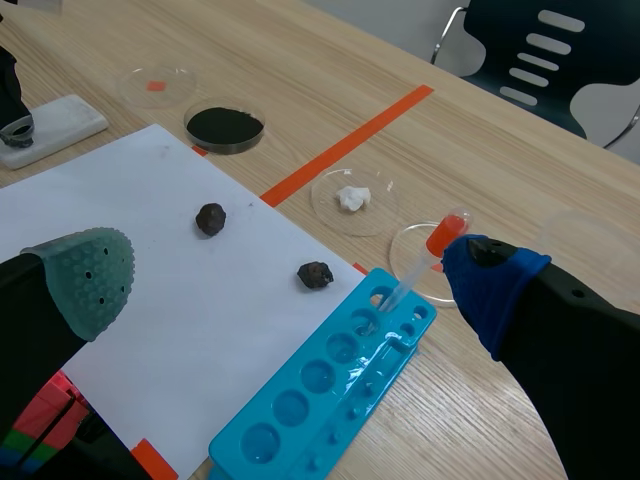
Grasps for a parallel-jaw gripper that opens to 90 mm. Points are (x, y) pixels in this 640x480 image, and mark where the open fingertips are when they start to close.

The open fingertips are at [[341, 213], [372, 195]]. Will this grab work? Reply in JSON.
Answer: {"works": true}

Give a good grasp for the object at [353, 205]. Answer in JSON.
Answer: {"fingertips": [[322, 200], [383, 204]]}

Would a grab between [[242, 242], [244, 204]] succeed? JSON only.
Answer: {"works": false, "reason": "misses"}

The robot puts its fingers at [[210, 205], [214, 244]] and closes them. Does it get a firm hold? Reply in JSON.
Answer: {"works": true}

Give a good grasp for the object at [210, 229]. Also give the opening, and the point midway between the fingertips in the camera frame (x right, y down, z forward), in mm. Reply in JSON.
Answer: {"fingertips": [[184, 227], [238, 220]], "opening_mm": 46, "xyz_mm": [-102, -12, 347]}

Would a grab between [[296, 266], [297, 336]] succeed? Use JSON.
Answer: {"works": false, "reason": "slips"}

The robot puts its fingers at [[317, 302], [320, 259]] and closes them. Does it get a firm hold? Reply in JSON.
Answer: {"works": true}

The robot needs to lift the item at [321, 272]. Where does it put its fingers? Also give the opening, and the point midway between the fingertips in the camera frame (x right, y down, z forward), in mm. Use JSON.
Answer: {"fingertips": [[311, 249], [317, 313]], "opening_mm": 62, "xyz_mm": [-10, 35, 325]}

